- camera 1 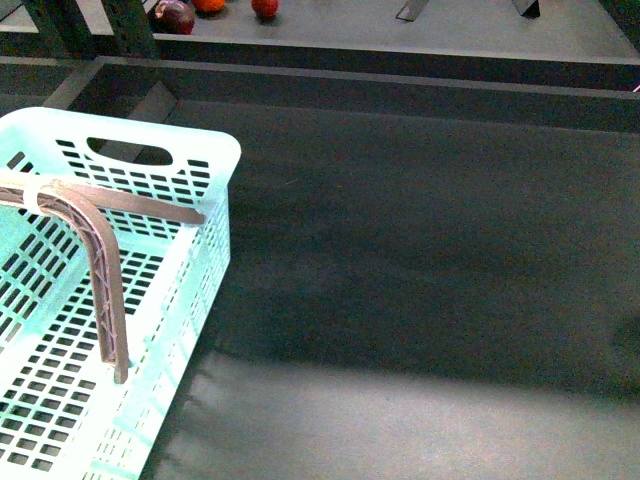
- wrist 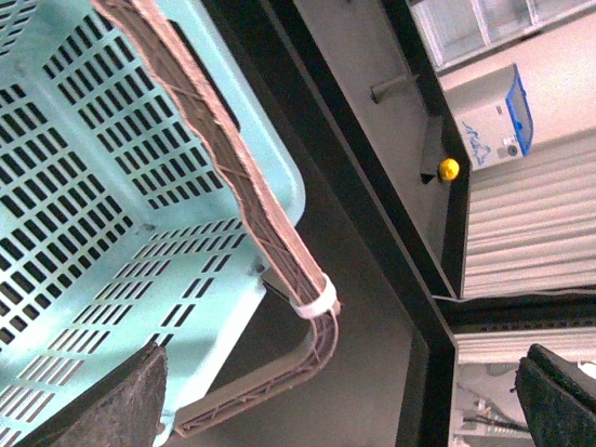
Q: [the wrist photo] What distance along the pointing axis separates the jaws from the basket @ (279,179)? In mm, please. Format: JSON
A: {"result_mm": 311}
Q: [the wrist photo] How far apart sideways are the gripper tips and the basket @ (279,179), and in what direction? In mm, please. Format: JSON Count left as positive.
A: {"left_mm": 29}
